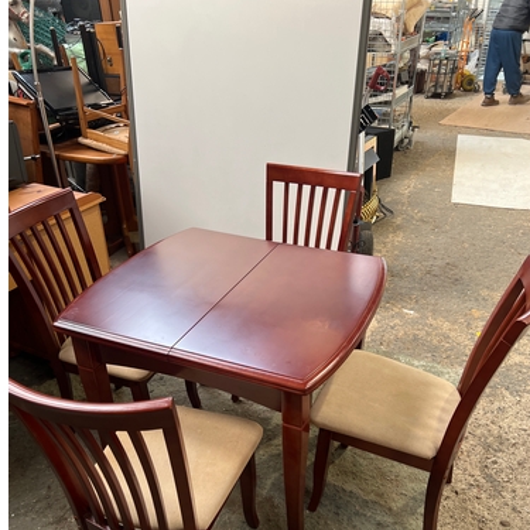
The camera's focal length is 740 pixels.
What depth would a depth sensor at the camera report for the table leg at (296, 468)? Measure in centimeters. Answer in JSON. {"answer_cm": 212}
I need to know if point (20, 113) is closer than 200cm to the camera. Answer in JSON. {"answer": false}
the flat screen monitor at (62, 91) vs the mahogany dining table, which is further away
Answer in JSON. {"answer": "flat screen monitor"}
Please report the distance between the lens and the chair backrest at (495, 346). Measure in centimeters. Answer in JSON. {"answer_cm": 198}
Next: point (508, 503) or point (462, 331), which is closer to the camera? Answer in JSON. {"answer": "point (508, 503)"}
